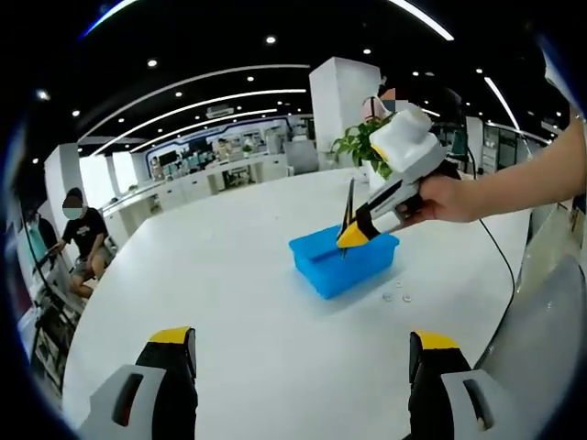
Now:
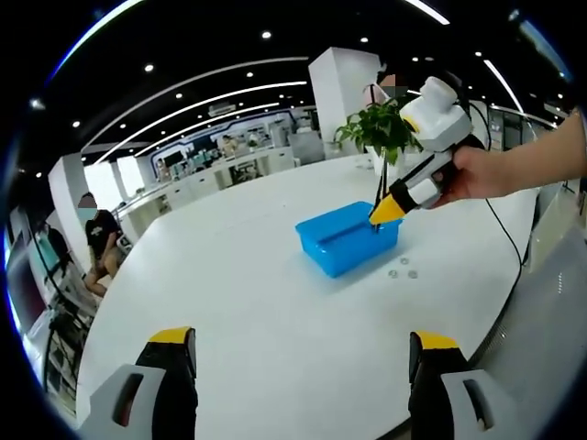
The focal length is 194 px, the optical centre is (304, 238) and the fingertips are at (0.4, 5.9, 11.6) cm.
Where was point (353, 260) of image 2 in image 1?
[346, 282]
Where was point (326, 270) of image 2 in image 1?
[319, 291]
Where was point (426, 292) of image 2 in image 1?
[420, 316]
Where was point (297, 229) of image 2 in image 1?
[290, 246]
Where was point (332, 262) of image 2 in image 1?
[325, 283]
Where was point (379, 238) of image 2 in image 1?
[374, 260]
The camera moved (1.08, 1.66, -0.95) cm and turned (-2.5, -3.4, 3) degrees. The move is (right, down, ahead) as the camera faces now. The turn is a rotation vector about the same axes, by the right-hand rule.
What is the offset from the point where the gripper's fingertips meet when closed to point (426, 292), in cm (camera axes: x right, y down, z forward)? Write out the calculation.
In image 1: (420, 316)
Lens distortion: too large to triangulate
Estimated depth ≈ 23.7 cm
Right of the camera ≈ 18.0 cm
Down from the camera ≈ 8.1 cm
Offset = (right, down, depth) - fingertips = (18.0, 8.1, 23.7) - (0.4, 5.9, 11.6) = (17.6, 2.2, 12.1) cm
If I closed now, would that point be between the fingertips? no
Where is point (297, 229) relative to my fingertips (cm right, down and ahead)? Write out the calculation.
In image 1: (290, 246)
Lens distortion: small
With the camera's turn undone = (290, 246) rotated by (2.5, 3.4, -3) degrees = (302, 238)
Shift in y = 238 - 229 = 9 px, too small to triangulate
Estimated depth ≈ 35.9 cm
Right of the camera = (x - centre x) × depth / focal length = (297 - 304) × 35.9 / 194 = -1.3 cm
Down from the camera = (y - centre y) × depth / focal length = (229 - 238) × 35.9 / 194 = -1.7 cm
Offset = (right, down, depth) - fingertips = (-1.3, -1.7, 35.9) - (0.4, 5.9, 11.6) = (-1.7, -7.6, 24.3) cm
If I closed now, would that point be between the fingertips? no
